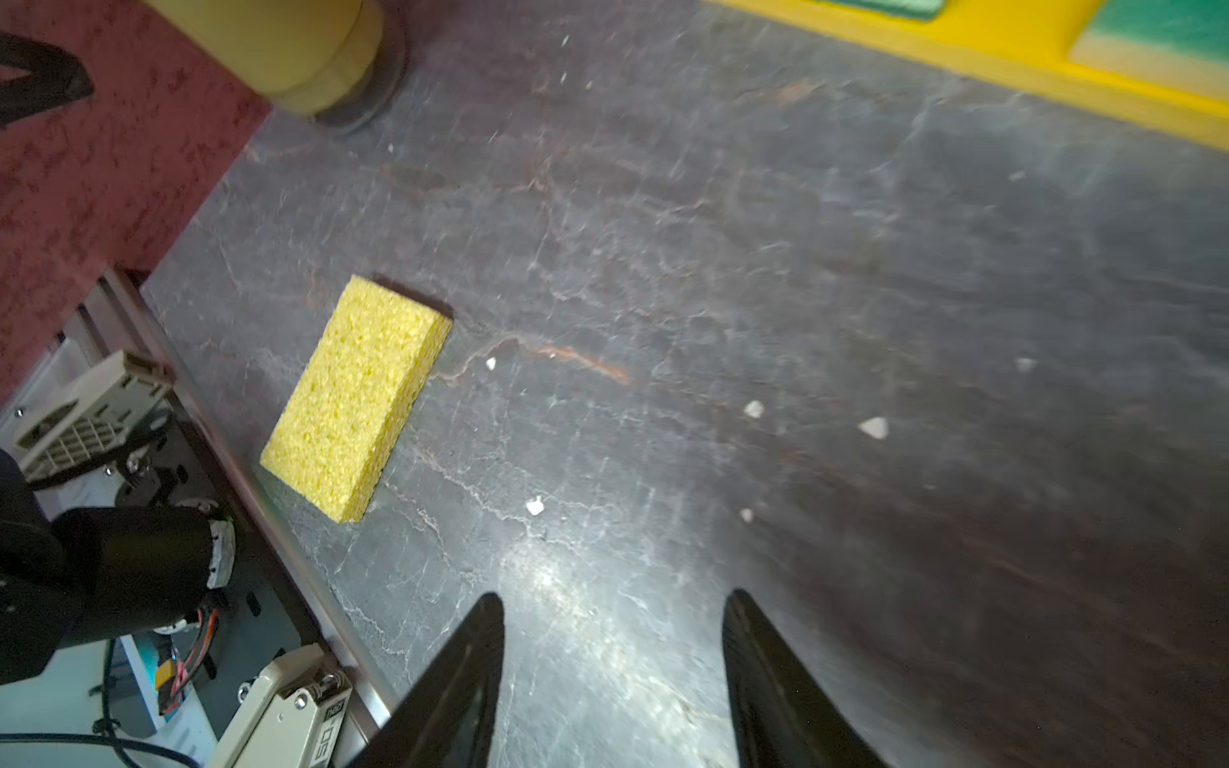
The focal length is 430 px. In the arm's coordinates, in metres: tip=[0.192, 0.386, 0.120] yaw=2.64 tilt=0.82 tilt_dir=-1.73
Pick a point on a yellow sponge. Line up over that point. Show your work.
Yellow sponge: pixel (347, 409)
Where the gripper would land: (684, 566)
Offset right in the image ~ -0.188 m
Offset up in the image ~ 0.076 m
Image right, in the arm's axes = (cos(yaw), sin(yaw)) = (cos(2.64), sin(2.64)) = (-0.877, 0.481)
Image up, in the arm's axes = (-sin(yaw), cos(yaw)) = (-0.481, -0.877)
Move = offset right * image right + offset up * image up = -0.188 * (-0.877, 0.481) + 0.076 * (-0.481, -0.877) = (0.128, -0.157) m
Target = tip + move = (0.192, 0.386) + (0.128, -0.157) = (0.320, 0.229) m
Length of the move = sqrt(0.128**2 + (-0.157)**2) = 0.203 m
Lined up to begin with (within 0.02 m)? 0.203 >= 0.02, so no
